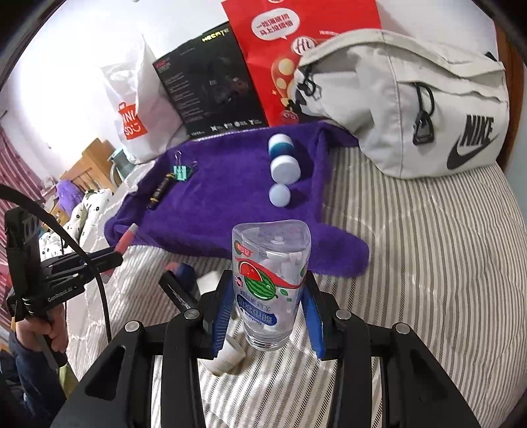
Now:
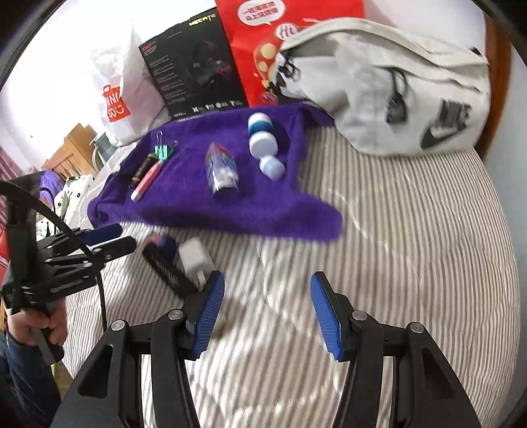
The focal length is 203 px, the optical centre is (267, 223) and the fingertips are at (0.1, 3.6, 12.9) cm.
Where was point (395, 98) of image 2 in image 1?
[422, 116]
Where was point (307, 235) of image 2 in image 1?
[332, 269]
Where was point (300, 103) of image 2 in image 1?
[321, 122]
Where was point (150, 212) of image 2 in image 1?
[166, 236]
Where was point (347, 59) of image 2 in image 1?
[370, 75]
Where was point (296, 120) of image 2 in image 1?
[319, 141]
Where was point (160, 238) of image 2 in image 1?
[178, 266]
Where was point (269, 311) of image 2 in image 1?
[291, 348]
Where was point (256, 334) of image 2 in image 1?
[276, 370]
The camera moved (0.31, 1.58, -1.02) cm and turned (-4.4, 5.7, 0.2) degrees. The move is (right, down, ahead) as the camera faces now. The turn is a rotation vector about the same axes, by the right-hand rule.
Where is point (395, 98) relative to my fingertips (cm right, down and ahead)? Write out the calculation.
Same point in image 1: (422, 116)
Lens distortion: too large to triangulate
Estimated depth ≈ 15.4 cm
Right of the camera ≈ 13.7 cm
Down from the camera ≈ -13.4 cm
From the fingertips = (right, down, depth) - fingertips = (13.7, -13.4, 15.4) - (0.1, 3.6, 12.9) = (13.6, -17.0, 2.5) cm
Between the fingers? no
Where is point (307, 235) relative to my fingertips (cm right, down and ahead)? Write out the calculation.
Same point in image 1: (332, 269)
Lens distortion: too large to triangulate
Estimated depth ≈ 18.6 cm
Right of the camera = (x - centre x) * depth / focal length = (307 - 267) * 18.6 / 203 = 3.7 cm
Down from the camera = (y - centre y) * depth / focal length = (235 - 223) * 18.6 / 203 = 1.1 cm
From the fingertips = (right, down, depth) - fingertips = (3.7, 1.1, 18.6) - (0.1, 3.6, 12.9) = (3.6, -2.5, 5.7) cm
Between the fingers? no
